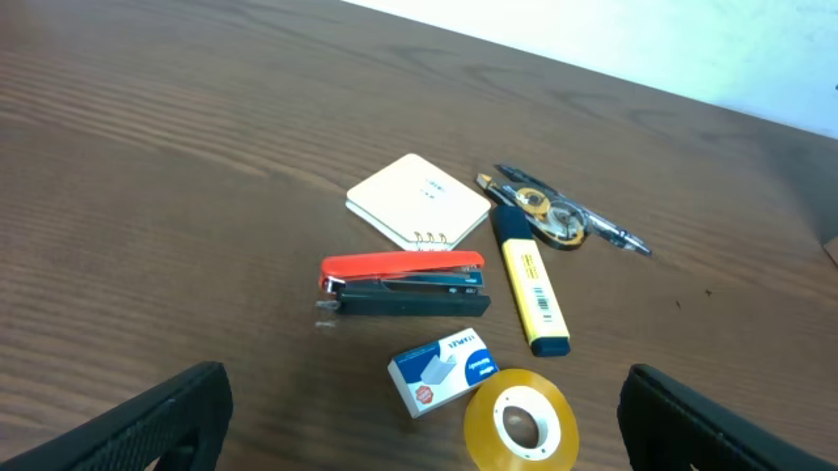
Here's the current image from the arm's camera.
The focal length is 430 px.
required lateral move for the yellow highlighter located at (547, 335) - Right
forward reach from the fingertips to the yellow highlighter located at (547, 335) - 130 millimetres
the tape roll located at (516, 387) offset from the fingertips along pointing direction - 93 millimetres
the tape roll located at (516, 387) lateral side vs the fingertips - Right
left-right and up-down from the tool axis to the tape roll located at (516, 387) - Right 50 millimetres / down 96 millimetres
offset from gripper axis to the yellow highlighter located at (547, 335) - Right 75 millimetres / down 92 millimetres
